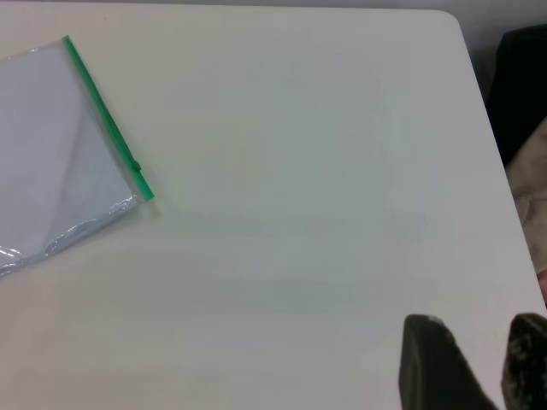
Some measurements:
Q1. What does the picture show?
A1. A clear plastic zip bag with a green slider strip lies on a pale tabletop, with dark gripper fingers at the lower right.

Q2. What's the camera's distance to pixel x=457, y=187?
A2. 59.3 cm

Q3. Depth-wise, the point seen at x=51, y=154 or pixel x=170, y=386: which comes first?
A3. Pixel x=170, y=386

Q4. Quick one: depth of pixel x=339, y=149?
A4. 62.1 cm

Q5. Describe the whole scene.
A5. A mostly bare, pale tabletop fills the view, with a clear zip bag partly in view at the left edge. Dark, ridged gripper fingers reach in at the lower right. Beyond the table's right edge there are dark and tan shapes that are hard to identify.

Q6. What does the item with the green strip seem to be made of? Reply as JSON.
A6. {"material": "clear plastic"}

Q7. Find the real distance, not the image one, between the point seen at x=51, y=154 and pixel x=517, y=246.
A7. 52.4 cm

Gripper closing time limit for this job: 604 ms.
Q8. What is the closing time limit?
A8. 604 ms

